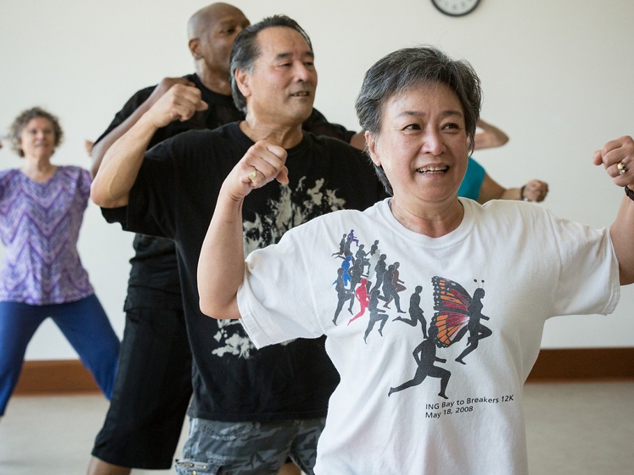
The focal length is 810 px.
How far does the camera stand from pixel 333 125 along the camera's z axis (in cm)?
264

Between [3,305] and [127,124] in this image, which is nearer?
[127,124]

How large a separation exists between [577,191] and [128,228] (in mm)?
4190

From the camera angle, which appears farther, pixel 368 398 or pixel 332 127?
pixel 332 127

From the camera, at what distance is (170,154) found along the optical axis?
1933 millimetres

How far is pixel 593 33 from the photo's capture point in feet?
17.9

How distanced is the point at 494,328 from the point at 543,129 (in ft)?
14.4

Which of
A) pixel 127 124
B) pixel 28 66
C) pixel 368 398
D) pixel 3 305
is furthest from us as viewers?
pixel 28 66

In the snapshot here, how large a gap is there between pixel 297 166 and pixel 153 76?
12.0 ft

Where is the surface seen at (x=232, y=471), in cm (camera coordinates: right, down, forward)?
(-19, 53, 184)

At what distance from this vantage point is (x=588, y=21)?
5435 mm

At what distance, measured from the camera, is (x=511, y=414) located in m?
1.34

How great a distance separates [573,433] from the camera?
419cm

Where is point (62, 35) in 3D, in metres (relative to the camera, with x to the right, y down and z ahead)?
(-1.66, -1.32, 5.32)

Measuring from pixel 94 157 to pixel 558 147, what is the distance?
3912 mm

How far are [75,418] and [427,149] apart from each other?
153 inches

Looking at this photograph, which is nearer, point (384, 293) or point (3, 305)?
point (384, 293)

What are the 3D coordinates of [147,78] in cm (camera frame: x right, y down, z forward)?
(-112, -106, 538)

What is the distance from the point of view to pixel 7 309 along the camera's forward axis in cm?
387

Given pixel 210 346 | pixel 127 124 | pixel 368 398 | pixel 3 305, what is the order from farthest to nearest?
pixel 3 305
pixel 127 124
pixel 210 346
pixel 368 398

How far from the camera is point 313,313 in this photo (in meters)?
1.43

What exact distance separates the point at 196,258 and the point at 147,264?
2.70 ft

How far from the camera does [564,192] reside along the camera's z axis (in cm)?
546
